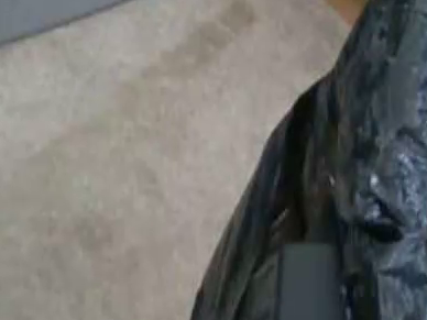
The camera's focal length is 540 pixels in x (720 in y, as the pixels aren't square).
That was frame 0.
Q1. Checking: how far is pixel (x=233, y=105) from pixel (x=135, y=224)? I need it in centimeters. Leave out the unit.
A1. 24.4

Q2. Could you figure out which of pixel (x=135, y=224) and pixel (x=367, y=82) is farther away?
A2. pixel (x=135, y=224)

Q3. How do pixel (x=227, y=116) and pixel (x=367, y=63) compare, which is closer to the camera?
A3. pixel (x=367, y=63)

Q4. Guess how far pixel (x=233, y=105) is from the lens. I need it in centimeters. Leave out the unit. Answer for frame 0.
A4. 77.8

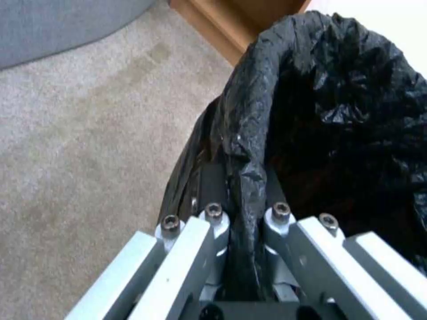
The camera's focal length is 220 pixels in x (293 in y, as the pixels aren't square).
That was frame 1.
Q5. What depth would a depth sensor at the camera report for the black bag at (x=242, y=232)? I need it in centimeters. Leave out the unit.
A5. 9.5

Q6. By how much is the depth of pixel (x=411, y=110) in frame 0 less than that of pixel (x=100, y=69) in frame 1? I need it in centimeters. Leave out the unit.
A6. 37.0

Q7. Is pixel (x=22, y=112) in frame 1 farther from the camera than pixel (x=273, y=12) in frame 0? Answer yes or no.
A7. no

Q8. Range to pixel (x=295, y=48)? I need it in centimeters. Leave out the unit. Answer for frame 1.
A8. 15.8

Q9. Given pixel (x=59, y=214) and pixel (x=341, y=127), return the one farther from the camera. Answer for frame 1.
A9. pixel (x=59, y=214)

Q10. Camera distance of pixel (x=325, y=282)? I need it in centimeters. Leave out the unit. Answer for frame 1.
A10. 6.9

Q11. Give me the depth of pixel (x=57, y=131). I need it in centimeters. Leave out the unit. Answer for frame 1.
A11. 36.6

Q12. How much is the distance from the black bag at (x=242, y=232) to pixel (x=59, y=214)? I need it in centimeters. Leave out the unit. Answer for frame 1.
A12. 32.2

